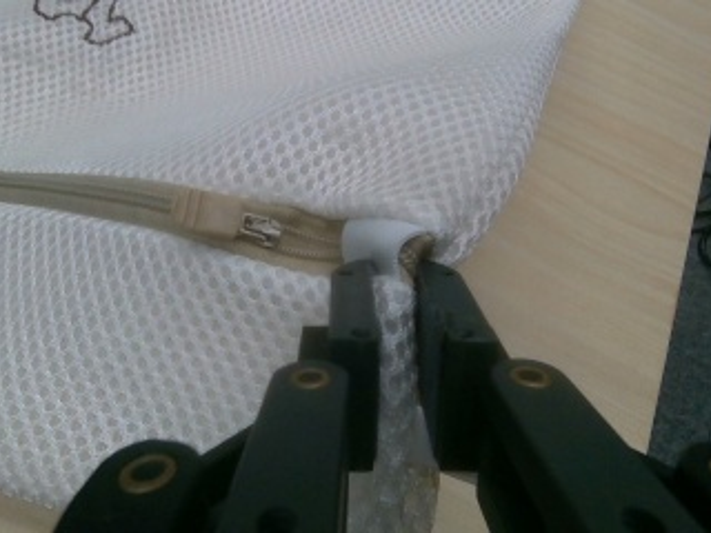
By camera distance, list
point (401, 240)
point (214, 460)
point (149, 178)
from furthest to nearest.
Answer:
point (149, 178) → point (401, 240) → point (214, 460)

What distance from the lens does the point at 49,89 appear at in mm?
197

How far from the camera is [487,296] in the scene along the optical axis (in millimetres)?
191

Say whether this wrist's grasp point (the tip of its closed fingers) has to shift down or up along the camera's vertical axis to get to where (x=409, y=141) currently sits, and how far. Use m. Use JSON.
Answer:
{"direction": "up", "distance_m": 0.043}

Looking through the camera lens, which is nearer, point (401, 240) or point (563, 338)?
point (401, 240)

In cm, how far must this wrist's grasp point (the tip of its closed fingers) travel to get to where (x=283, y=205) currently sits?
4.3

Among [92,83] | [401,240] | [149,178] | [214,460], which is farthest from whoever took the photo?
[92,83]

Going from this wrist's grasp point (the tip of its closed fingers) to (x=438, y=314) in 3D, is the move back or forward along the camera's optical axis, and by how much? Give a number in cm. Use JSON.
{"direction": "back", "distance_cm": 2.8}

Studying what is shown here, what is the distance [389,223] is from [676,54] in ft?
0.766

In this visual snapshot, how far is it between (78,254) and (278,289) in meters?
0.074

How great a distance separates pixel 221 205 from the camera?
13.6cm

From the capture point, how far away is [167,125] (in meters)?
0.184

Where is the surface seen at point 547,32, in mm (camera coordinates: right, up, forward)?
(80, 98, 202)

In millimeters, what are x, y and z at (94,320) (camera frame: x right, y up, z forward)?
(-77, -16, 140)

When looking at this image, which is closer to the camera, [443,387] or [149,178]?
[443,387]

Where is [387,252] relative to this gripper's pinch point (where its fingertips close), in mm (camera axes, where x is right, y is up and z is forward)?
(1, 10, 1)

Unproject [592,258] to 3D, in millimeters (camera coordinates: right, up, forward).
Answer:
(98, 3, 203)

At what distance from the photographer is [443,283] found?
96 mm

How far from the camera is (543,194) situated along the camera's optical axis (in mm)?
211

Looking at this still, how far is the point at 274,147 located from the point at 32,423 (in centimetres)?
10.1

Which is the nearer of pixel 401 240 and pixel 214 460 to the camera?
pixel 214 460

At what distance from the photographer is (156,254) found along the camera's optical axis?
14.1 cm

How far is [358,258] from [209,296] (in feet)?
0.142

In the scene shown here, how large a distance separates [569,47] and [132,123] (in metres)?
0.213

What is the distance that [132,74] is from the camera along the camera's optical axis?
0.666 ft

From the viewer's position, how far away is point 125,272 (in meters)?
0.143

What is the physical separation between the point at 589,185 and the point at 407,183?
124 mm
